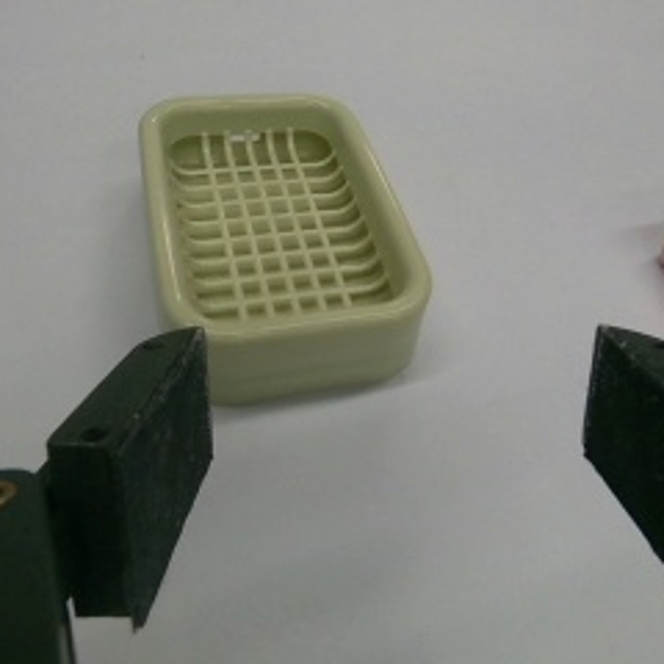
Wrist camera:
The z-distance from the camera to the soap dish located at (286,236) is 21.7 cm.
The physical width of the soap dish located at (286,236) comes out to 8.4 cm.
